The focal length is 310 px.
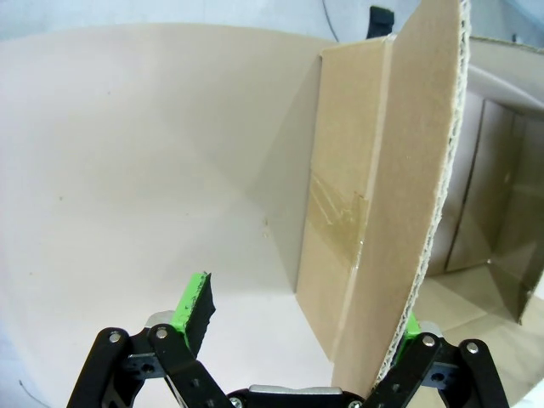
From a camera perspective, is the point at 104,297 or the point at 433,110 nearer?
the point at 433,110

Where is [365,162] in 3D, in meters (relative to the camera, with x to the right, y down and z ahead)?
(0.058, -0.029, 0.185)

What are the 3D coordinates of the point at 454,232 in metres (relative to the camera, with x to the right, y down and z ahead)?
(0.249, 0.033, 0.371)

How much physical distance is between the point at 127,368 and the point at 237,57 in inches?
9.13

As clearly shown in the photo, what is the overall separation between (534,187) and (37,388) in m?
0.797

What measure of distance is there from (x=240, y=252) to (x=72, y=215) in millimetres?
166

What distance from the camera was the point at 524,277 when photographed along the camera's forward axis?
338mm

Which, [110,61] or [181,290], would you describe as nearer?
[110,61]

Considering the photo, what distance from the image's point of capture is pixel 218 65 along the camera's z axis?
231 millimetres

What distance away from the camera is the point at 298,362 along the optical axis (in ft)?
1.267

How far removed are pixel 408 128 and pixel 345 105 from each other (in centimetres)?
10.0

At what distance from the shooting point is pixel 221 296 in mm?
313

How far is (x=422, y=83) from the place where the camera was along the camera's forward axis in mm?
102

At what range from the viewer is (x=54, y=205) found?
233 millimetres

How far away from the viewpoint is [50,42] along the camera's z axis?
18.2 cm

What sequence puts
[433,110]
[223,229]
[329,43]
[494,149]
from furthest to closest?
[494,149]
[223,229]
[329,43]
[433,110]

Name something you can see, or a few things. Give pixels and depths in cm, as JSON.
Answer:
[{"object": "box", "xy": [501, 188], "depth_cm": 37.4}]

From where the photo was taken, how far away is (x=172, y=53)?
0.715 feet
